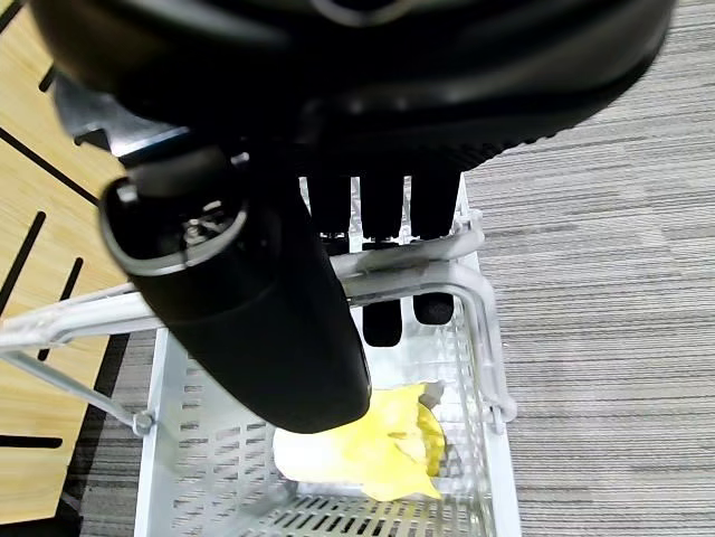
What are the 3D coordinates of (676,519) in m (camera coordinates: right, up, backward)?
(0.439, -0.329, -0.448)

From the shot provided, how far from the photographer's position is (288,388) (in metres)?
0.083

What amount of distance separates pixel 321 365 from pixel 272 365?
0.012 m

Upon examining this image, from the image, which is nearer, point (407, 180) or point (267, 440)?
point (407, 180)

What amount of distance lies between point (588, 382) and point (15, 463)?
35.43 inches

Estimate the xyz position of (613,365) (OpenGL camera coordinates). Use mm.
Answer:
(421, -140, -550)

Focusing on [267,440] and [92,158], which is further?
[92,158]

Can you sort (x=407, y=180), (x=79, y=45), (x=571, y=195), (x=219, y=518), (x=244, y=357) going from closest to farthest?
(x=79, y=45), (x=244, y=357), (x=407, y=180), (x=219, y=518), (x=571, y=195)

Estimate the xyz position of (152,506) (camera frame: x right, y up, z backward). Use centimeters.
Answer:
(-15.4, -17.1, -25.3)

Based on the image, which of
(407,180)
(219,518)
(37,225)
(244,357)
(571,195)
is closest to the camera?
(244,357)

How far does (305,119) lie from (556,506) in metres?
0.633

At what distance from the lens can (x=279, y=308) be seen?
6.6 cm

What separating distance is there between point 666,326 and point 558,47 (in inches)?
28.48

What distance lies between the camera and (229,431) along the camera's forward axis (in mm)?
327

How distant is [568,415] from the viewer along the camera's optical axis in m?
0.533

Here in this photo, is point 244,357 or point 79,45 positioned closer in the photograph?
point 79,45

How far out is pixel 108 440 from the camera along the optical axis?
677 millimetres

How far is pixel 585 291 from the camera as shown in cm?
61.3

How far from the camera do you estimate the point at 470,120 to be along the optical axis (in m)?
0.050

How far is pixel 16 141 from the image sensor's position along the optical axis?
1.841 ft

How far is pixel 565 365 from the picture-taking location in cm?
56.5

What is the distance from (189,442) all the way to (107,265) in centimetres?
57.9

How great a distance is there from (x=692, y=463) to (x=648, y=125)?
27.01 inches
